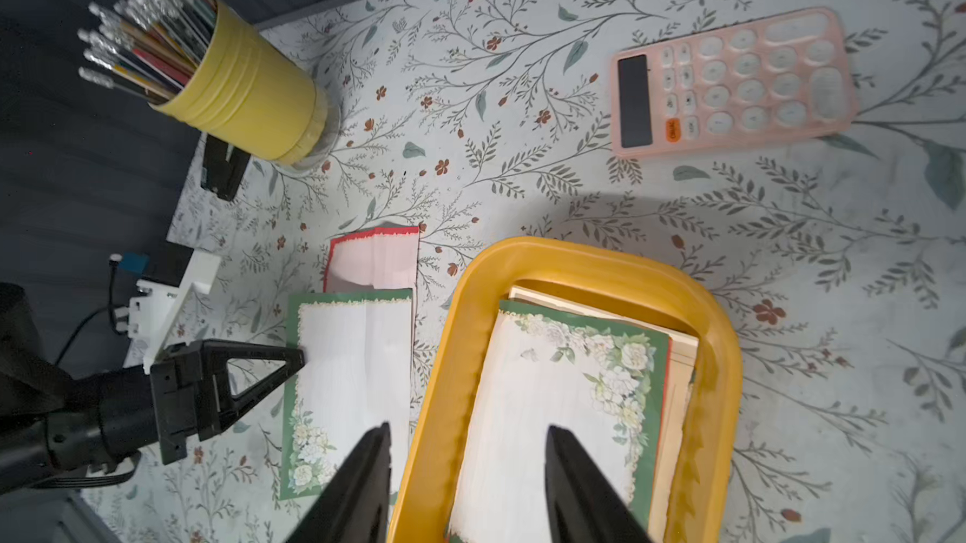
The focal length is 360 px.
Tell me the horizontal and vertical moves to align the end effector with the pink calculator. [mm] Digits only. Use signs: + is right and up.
(191, 67)
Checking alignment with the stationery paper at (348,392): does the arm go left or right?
left
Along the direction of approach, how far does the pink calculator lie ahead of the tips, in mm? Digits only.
209
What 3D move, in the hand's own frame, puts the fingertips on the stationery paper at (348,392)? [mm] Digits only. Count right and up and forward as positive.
(-122, -191, 192)
